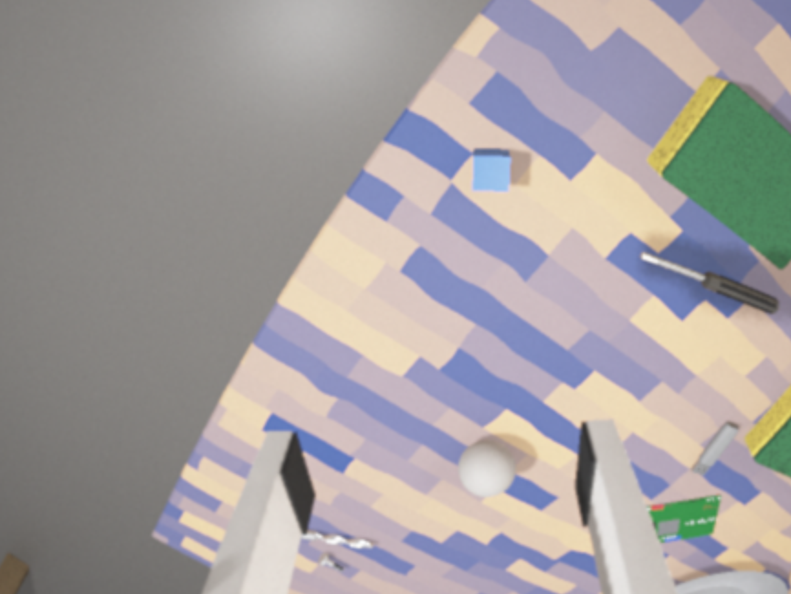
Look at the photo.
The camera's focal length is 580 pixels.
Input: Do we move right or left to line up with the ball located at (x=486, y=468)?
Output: right
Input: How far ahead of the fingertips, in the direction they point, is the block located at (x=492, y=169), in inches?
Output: ~7.3 inches
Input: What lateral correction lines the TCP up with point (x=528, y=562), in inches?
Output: right 2.3 inches
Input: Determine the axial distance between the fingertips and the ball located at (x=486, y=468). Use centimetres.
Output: ~17.1 centimetres
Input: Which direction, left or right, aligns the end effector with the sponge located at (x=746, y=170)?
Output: right
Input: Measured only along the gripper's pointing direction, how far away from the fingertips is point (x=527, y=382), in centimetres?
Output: ~20.4 centimetres
